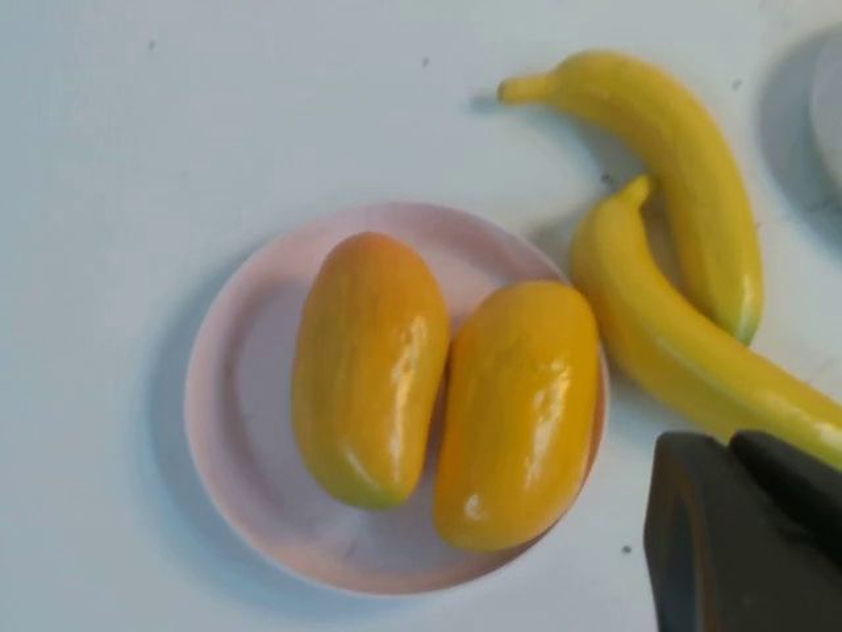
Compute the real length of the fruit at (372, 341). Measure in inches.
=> 4 inches
